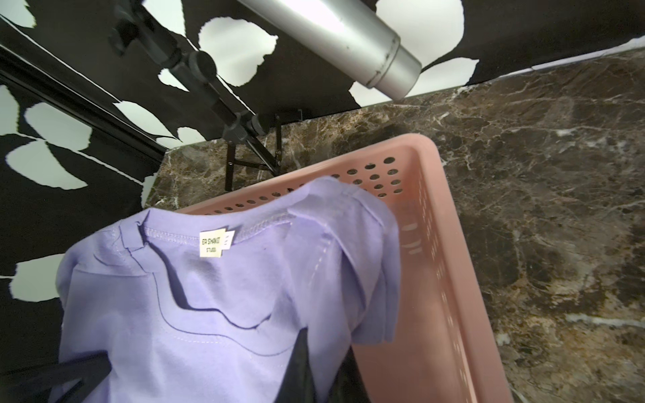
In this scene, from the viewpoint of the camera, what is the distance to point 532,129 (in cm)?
20.1

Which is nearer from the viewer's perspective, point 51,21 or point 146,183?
point 51,21

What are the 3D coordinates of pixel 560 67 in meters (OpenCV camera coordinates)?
(0.225, -0.121, 0.210)

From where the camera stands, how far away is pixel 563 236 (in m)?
0.17

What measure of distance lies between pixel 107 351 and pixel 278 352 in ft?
0.41

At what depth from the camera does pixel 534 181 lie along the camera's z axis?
0.614 ft

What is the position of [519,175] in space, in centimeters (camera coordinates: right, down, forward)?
(17.1, -2.4, 19.3)

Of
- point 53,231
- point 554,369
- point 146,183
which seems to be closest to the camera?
point 554,369

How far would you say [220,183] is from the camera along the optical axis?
0.38 metres

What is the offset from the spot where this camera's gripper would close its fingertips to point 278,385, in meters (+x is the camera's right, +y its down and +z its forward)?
(-0.023, 0.040, 0.028)

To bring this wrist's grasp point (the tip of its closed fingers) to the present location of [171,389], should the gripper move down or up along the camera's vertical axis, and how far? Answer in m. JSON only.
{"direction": "down", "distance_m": 0.064}

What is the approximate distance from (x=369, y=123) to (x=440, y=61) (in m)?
0.09

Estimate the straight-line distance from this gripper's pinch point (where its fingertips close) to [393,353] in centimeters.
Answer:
11.8

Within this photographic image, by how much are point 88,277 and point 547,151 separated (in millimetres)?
381

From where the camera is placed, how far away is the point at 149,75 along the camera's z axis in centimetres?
32.5

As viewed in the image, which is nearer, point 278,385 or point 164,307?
point 278,385

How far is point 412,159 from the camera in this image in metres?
0.16

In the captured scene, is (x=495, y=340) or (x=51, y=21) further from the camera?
(x=51, y=21)

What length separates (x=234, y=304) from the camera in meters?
0.14

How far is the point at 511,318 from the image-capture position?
0.537ft

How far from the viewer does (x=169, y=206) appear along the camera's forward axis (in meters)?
0.43

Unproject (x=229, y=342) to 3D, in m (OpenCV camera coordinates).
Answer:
(-0.056, 0.080, 0.142)

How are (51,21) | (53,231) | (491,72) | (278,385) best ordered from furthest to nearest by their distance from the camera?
(53,231)
(51,21)
(491,72)
(278,385)

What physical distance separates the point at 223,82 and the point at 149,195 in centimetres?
30.5

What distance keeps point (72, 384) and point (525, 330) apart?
0.30 meters

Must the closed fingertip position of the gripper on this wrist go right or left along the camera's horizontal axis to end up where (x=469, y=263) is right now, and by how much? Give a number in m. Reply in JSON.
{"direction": "right", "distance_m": 0.076}
